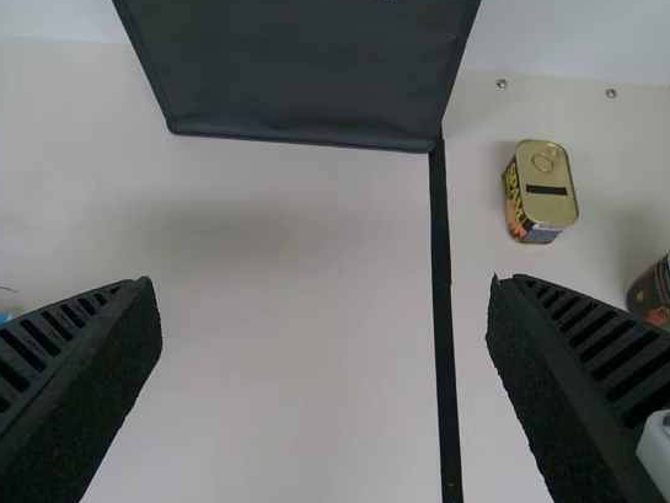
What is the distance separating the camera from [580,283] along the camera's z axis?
18.65 inches

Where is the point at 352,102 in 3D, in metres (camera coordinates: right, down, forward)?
(0.018, -0.149, 0.485)

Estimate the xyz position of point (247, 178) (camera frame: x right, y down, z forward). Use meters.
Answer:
(-0.092, -0.077, 0.518)

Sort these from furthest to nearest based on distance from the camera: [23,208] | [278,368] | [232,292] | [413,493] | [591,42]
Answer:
[591,42] > [23,208] > [232,292] > [278,368] > [413,493]

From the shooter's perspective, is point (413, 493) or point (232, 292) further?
point (232, 292)

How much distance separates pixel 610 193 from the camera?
523 mm

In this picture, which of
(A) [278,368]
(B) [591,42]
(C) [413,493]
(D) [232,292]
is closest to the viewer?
(C) [413,493]

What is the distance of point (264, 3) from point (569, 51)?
15.04 inches

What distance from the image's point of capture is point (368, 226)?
495 millimetres

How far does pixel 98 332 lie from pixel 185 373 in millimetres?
358

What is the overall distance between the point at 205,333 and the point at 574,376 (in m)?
0.402

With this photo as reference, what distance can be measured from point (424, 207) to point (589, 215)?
181 millimetres

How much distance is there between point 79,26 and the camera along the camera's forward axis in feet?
1.909

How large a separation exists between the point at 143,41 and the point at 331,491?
41.7cm

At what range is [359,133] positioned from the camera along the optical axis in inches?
20.59

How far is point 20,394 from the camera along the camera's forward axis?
7.6cm

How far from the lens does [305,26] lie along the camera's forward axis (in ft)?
1.341

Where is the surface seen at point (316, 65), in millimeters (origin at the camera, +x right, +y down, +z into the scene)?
(-17, -170, 445)

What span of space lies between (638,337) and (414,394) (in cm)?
36.1

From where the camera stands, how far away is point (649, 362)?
76 millimetres

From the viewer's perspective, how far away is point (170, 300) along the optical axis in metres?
0.456

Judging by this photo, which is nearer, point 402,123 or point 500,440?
point 500,440

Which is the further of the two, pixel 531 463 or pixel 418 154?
pixel 418 154
